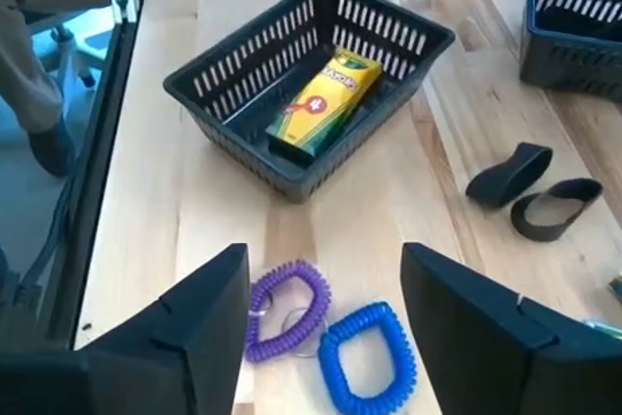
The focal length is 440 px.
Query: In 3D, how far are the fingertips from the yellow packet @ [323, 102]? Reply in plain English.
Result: The yellow packet @ [323, 102] is 0.20 metres away.
